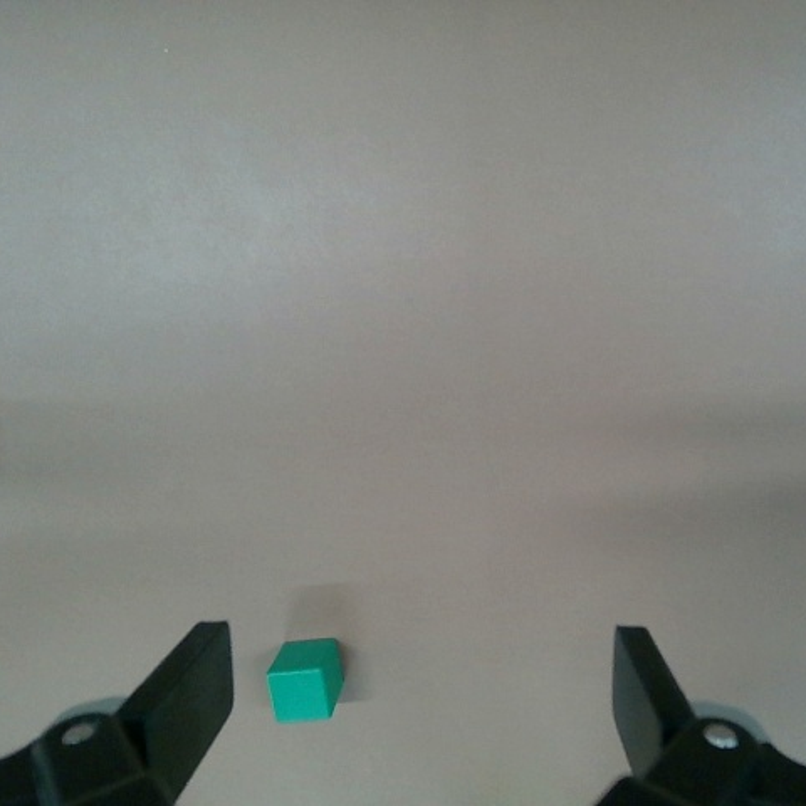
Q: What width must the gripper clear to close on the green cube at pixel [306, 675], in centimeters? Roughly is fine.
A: Close to 6 cm.
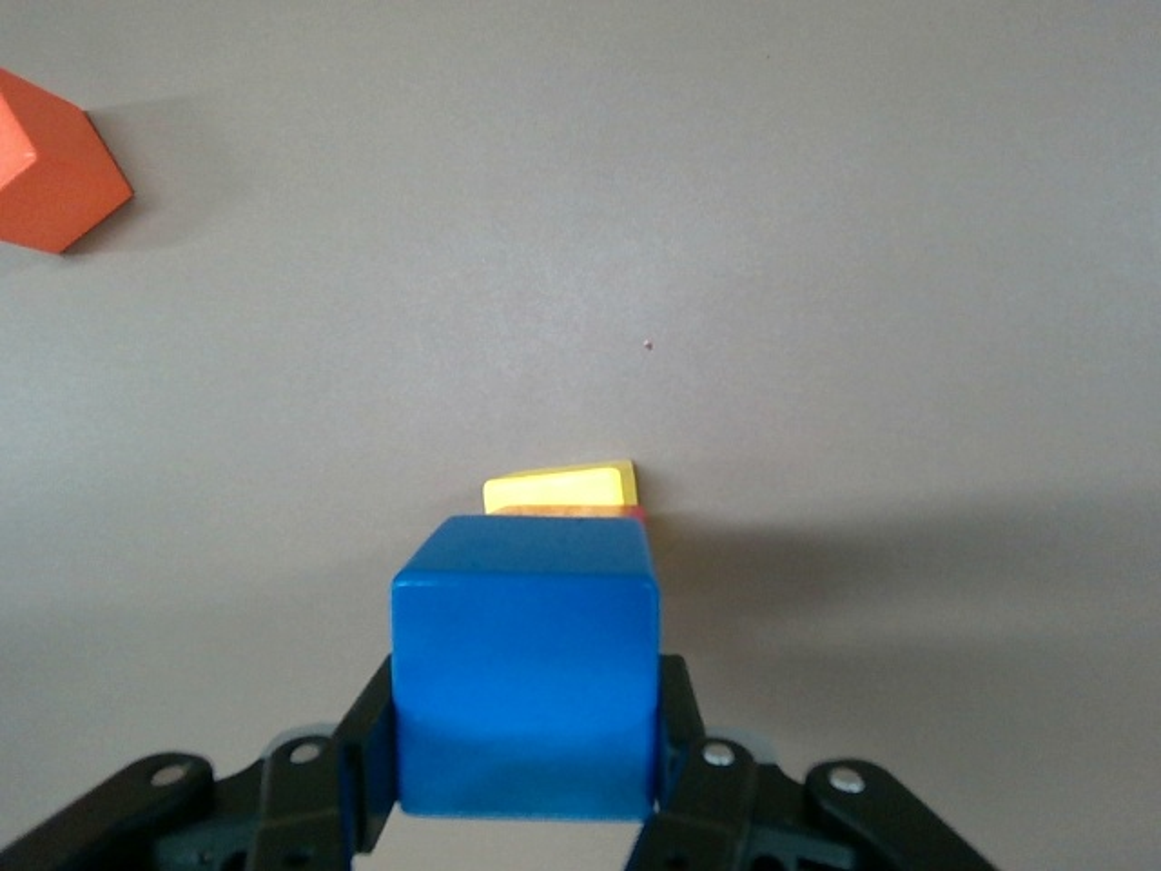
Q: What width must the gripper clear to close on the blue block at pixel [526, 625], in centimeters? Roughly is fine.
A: Close to 5 cm.
